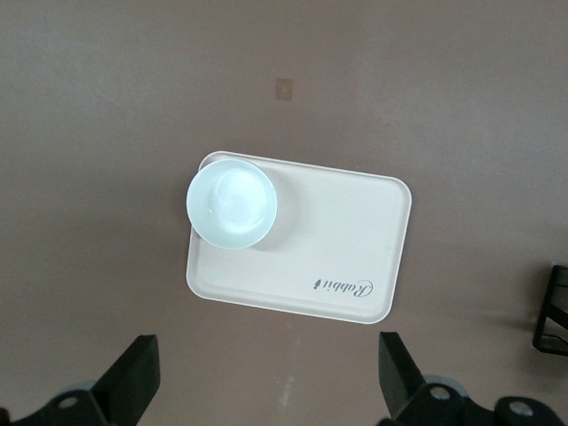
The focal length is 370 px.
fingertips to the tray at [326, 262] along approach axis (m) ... 0.379
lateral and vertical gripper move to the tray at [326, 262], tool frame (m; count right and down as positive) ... 0.057, 0.063
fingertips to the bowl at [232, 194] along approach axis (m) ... 0.364
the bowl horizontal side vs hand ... left
